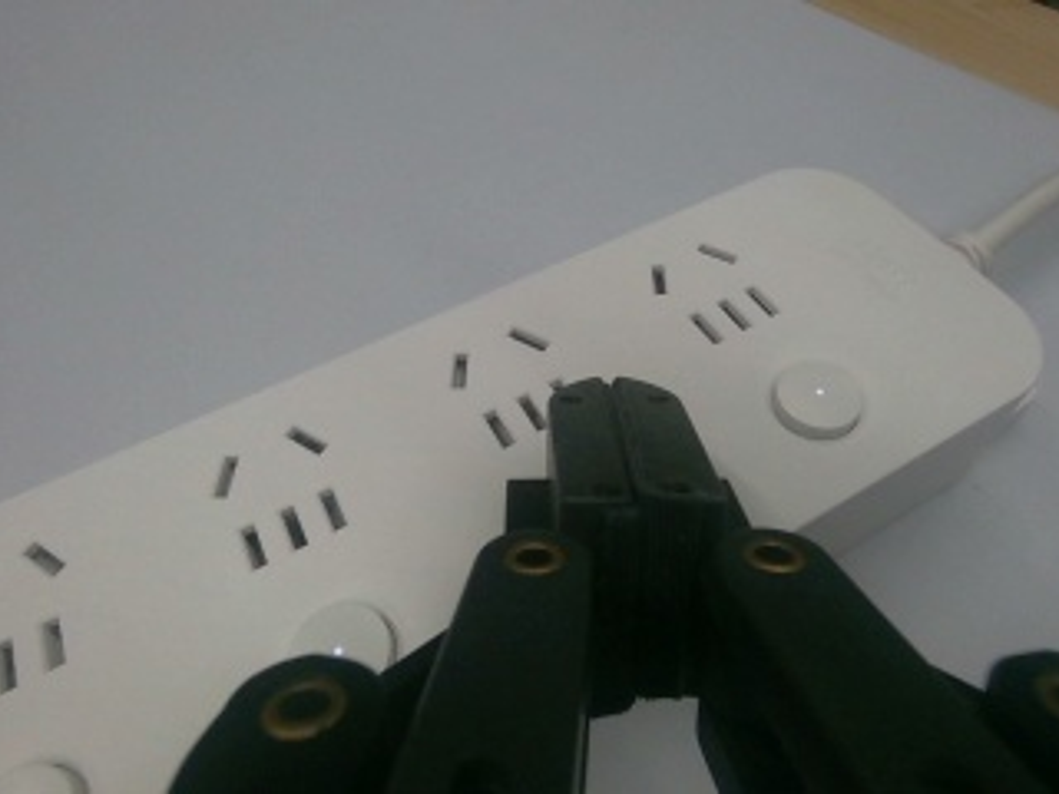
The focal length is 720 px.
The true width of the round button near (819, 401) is 0.6 in.
